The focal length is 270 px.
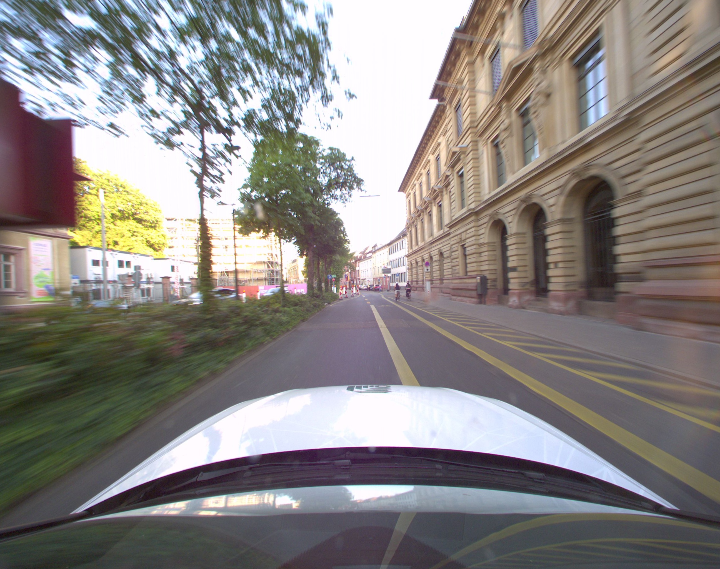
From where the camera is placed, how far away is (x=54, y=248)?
18.3 metres

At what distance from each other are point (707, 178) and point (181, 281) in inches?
1575

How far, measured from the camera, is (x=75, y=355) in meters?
3.16

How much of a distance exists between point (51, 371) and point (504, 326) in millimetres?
10396

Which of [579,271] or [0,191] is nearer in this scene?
[0,191]

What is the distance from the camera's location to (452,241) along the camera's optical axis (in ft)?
67.3

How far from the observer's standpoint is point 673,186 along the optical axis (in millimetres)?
6260

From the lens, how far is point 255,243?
6400 cm

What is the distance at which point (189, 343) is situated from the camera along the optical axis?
4501 millimetres

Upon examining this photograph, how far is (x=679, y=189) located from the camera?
6.10m

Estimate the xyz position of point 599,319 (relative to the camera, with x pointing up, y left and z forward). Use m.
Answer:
(-1.15, -7.40, 8.49)

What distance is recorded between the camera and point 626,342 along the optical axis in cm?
606

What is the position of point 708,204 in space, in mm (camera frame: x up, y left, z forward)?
(1617, -7149, 5603)

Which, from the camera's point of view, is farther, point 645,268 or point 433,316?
point 433,316

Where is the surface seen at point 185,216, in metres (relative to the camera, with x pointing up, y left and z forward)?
(1.37, 3.76, 5.66)

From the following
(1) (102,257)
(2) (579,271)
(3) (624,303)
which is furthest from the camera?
(1) (102,257)

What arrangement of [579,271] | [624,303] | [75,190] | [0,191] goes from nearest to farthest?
[0,191]
[75,190]
[624,303]
[579,271]

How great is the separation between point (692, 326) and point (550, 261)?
16.5 ft

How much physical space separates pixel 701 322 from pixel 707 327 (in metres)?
0.18

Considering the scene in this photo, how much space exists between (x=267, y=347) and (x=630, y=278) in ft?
33.1

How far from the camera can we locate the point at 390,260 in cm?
6718

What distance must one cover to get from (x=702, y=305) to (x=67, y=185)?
36.2ft

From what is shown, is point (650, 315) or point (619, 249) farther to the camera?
point (619, 249)
